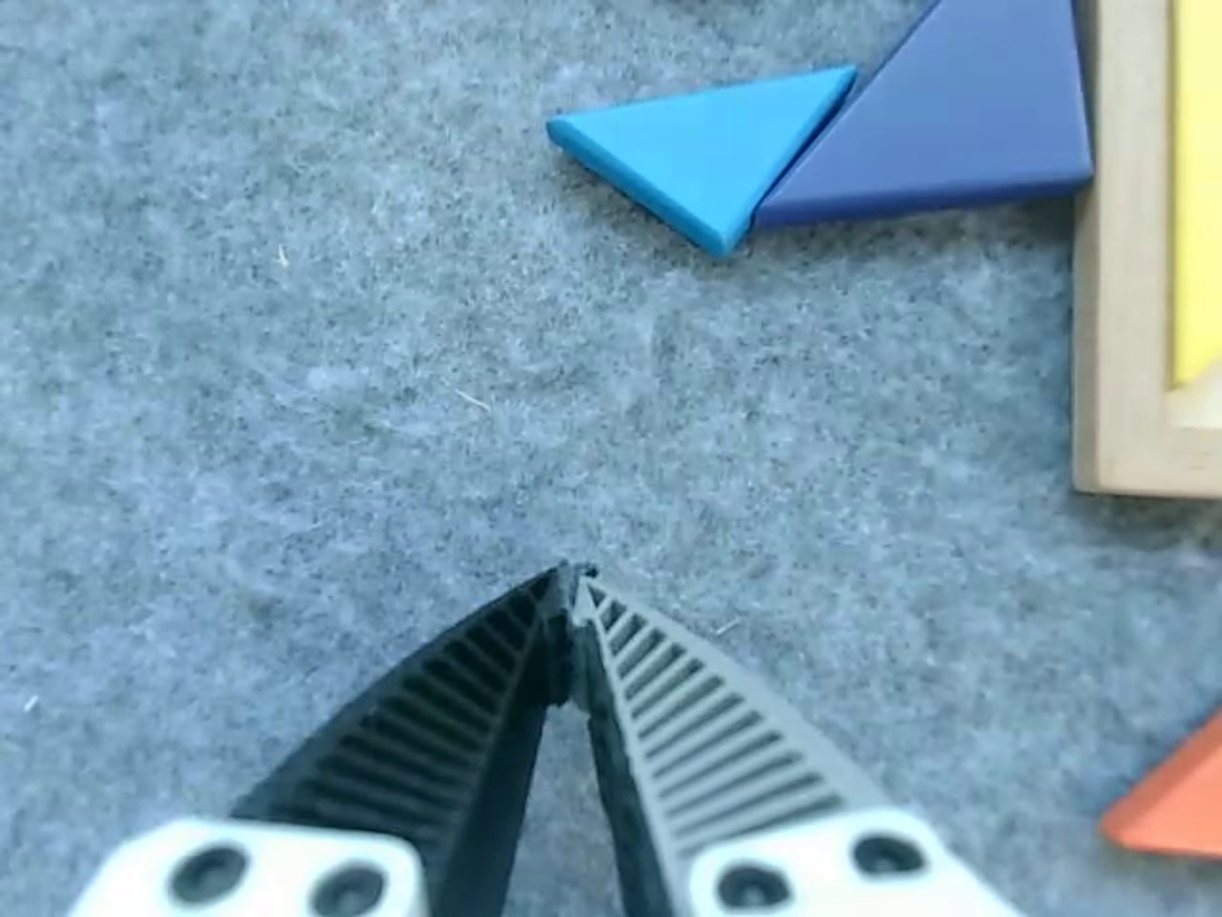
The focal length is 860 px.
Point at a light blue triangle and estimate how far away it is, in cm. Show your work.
Position in the image: (718, 146)
Edge pixels: (700, 92), (728, 252)
Apparent span = sqrt((728 - 700)^2 + (252 - 92)^2) = 162 px
Actual span: about 2.4 cm
Distance = focal length * actual span / apparent span = 860 * 2.4 / 162 = 12.7 cm
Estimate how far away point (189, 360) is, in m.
0.143
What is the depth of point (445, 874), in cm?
7.7
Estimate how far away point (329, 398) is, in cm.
13.9
